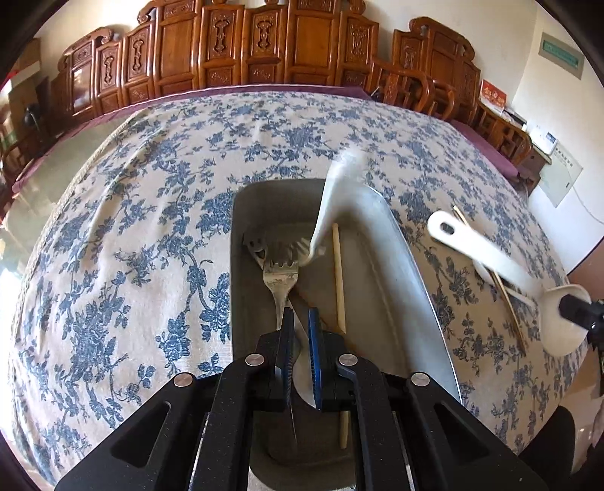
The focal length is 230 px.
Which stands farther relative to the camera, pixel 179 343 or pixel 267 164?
pixel 267 164

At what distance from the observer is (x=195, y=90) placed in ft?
2.88

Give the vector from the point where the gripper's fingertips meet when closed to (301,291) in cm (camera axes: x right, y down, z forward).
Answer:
(0.0, -0.7, 5.5)

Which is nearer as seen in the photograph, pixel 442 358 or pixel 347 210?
pixel 442 358

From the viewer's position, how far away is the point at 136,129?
344 millimetres

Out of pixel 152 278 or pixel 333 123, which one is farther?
pixel 333 123

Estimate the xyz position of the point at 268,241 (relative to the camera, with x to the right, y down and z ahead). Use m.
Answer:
(-0.030, -0.014, 0.206)

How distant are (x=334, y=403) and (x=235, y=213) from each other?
14.0cm

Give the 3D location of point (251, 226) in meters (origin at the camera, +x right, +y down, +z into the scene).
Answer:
(-0.044, -0.027, 0.202)

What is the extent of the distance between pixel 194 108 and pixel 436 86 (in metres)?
0.88

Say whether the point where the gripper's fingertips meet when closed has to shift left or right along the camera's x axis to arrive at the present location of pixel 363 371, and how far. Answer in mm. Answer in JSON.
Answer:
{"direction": "right", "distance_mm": 22}

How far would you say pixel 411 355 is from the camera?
151 mm

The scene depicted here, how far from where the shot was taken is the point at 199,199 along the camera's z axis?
23.7 centimetres

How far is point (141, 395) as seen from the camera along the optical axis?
0.390ft

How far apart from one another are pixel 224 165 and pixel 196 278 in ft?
0.55

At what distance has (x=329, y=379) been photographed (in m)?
0.07

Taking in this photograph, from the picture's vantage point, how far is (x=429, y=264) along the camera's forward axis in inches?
8.57

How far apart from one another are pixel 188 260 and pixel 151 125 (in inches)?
15.56

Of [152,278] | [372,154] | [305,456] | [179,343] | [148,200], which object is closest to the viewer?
[305,456]

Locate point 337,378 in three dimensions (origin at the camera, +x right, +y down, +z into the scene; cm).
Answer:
(1.3, 4.3, 7.4)

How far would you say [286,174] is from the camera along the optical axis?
276mm

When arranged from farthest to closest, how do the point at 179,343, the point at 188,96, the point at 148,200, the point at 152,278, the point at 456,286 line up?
1. the point at 188,96
2. the point at 148,200
3. the point at 456,286
4. the point at 152,278
5. the point at 179,343

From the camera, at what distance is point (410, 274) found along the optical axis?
0.15m

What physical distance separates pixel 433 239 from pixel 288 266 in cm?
17.5

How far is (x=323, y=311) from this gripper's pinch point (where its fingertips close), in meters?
0.05

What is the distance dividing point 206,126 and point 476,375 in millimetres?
523

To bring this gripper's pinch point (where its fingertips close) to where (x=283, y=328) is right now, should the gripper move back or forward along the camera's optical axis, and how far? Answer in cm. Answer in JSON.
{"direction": "back", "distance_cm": 2.9}
